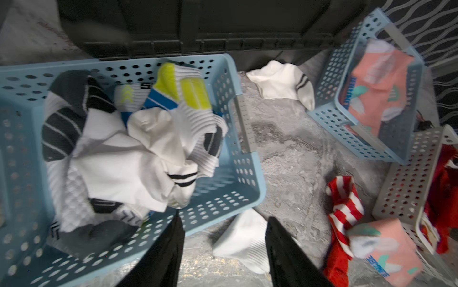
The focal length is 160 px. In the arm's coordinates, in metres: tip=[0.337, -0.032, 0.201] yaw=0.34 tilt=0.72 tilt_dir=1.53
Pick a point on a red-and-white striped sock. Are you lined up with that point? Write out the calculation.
Red-and-white striped sock: at (347, 213)
Where the gripper would land, going straight down: (194, 193)
Gap right in the image ≈ 0.299 m
Gap up in the image ≈ -0.049 m
Image right, in the arm's axes = (cos(yaw), sin(yaw)) = (cos(0.34), sin(0.34)) = (0.943, 0.333)
Image up, in the arm's axes = (-sin(yaw), cos(yaw)) = (-0.333, 0.943)
Move = gap right × image right + gap up × image up = 0.299 × (0.943, 0.333) + (-0.049) × (-0.333, 0.943) = (0.298, 0.053) m
New position = tip + move = (0.337, -0.032) + (0.298, 0.053) = (0.635, 0.021) m
Distance to move = √(0.298² + 0.053²) = 0.303 m
Lined up (within 0.02 m)? 0.303 ≥ 0.02, so no
